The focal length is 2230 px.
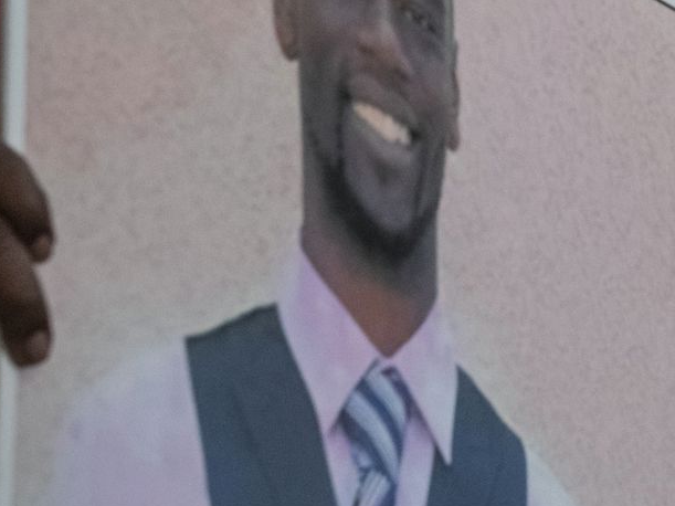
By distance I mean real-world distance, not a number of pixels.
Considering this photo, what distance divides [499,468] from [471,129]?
0.17 metres

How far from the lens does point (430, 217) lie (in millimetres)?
1113

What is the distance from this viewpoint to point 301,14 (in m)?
1.04

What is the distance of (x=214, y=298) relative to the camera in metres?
0.98

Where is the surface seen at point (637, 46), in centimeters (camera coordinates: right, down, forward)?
(18, -12, 133)

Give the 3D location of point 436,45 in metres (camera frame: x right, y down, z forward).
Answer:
(0.05, -0.10, 1.13)

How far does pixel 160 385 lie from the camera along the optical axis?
945 mm

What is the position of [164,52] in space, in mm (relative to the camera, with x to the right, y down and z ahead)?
(-73, -86, 969)

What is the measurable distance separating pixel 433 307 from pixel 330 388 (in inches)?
3.8

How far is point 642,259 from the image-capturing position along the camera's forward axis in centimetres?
129

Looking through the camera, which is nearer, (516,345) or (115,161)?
(115,161)

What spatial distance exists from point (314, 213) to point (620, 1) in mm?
357

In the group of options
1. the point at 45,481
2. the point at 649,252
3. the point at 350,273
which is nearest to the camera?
the point at 45,481

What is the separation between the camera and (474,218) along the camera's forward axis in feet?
3.77

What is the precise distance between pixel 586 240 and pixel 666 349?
103 mm

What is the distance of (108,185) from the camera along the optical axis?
3.07 ft

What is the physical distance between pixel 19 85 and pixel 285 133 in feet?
0.54

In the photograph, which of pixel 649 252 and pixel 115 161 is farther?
pixel 649 252

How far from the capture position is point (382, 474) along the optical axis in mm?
1058

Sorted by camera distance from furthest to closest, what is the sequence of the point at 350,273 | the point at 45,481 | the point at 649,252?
the point at 649,252 > the point at 350,273 > the point at 45,481

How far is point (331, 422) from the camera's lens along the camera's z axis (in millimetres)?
1036

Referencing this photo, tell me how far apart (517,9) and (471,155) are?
107mm

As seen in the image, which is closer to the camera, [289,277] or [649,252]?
[289,277]
